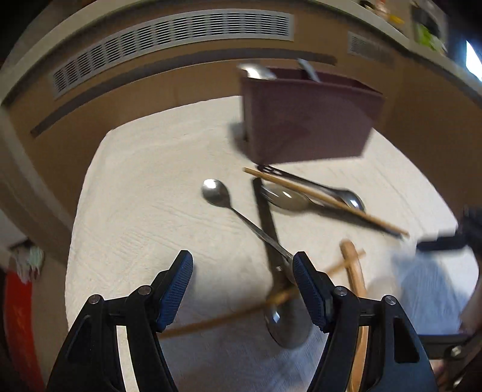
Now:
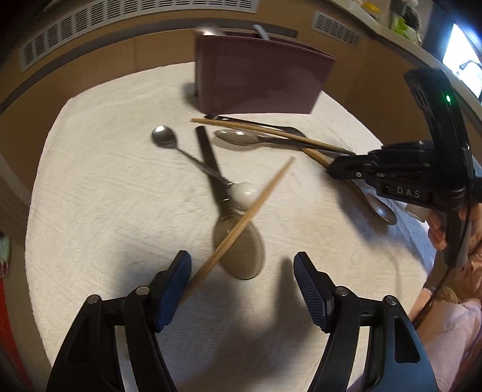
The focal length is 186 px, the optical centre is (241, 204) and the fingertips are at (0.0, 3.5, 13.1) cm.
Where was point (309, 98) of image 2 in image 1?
[360, 139]
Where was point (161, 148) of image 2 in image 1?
[212, 205]
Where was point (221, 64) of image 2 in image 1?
[271, 109]
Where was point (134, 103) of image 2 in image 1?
[178, 146]
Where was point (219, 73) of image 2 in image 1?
[270, 120]
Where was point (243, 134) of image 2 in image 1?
[298, 197]
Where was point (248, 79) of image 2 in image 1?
[299, 123]
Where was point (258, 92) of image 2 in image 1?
[311, 138]
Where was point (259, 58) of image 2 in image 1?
[311, 103]
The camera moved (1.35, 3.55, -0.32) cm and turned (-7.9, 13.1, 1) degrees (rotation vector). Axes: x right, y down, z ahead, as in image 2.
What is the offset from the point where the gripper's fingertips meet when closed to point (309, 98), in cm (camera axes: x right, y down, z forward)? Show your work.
In image 1: (360, 139)
Lens distortion: too large to triangulate
Depth ≈ 23.5 cm
Right of the camera ≈ 10.3 cm
Down from the camera ≈ -16.0 cm
Offset = (right, down, depth) - fingertips = (10.3, -16.0, 23.5) - (0.0, 3.5, 13.1) = (10.3, -19.5, 10.4) cm
Would closing now pinch that exact spot? no
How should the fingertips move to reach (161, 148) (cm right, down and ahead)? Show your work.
In image 1: (212, 205)
Lens distortion: too large to triangulate
Depth ≈ 17.0 cm
Right of the camera ≈ -8.2 cm
Down from the camera ≈ -5.7 cm
Offset = (right, down, depth) - fingertips = (-8.2, -5.7, 17.0) - (0.0, 3.5, 13.1) = (-8.2, -9.2, 3.9) cm
Would closing now pinch that exact spot? no
